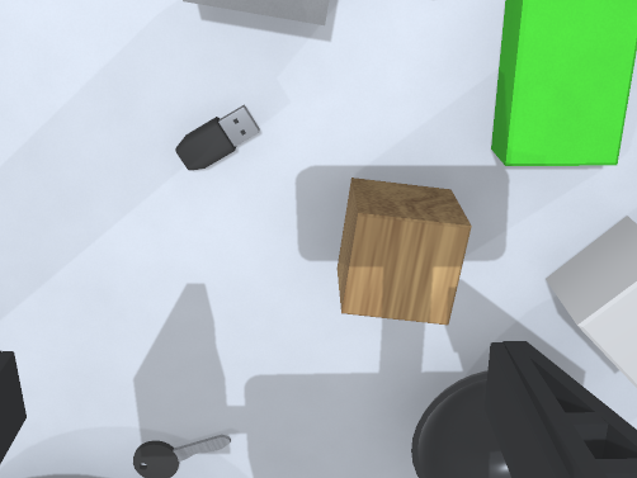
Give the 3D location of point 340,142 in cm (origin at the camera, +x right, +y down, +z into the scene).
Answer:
(0.9, -4.0, 29.9)

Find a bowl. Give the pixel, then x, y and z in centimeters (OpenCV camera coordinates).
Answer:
[463, 452], at (7.1, 10.4, 35.8)

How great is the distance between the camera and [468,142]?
11.83 inches

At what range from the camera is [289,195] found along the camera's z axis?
1.011ft

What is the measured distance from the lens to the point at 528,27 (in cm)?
25.7

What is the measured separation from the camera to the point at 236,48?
0.930 feet

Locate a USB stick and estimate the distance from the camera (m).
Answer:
(216, 138), 0.287 m

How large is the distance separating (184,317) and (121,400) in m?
0.056

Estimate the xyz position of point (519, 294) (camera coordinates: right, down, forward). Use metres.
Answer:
(0.090, 0.025, 0.329)

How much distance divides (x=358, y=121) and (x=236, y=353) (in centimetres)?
12.2

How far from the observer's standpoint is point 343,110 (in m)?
0.294

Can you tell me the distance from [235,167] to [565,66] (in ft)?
0.438

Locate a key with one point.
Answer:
(170, 457)

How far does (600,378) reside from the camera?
0.348 meters

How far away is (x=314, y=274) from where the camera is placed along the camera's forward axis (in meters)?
0.323

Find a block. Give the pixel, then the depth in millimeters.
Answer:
[401, 251], 273 millimeters

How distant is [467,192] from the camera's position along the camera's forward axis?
309 millimetres
